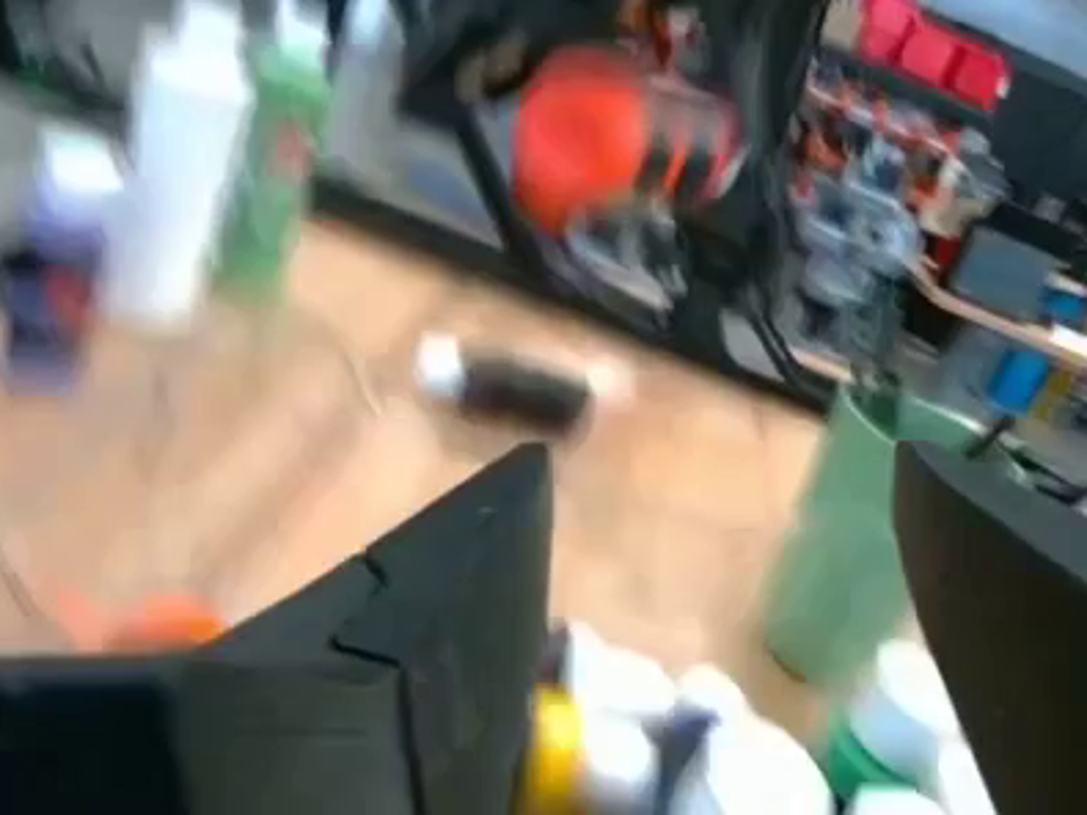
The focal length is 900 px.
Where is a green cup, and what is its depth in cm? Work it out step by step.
Pixel: (835, 582)
Endpoints: (802, 680), (914, 401)
Size in pixels = sqrt((914 - 802)**2 + (680 - 401)**2) = 301 px
Physical size ~ 13.5 cm
Distance = focal length * physical size / size in pixels = 900 * 13.5 / 301 = 40.4 cm
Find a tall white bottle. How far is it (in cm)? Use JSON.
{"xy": [194, 83], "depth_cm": 40.6}
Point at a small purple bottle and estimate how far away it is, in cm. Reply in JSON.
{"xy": [45, 268], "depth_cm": 35.4}
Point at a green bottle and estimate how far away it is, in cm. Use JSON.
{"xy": [284, 136], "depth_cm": 49.8}
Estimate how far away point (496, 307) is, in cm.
67.0
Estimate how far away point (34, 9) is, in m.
0.675
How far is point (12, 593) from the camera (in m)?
0.278
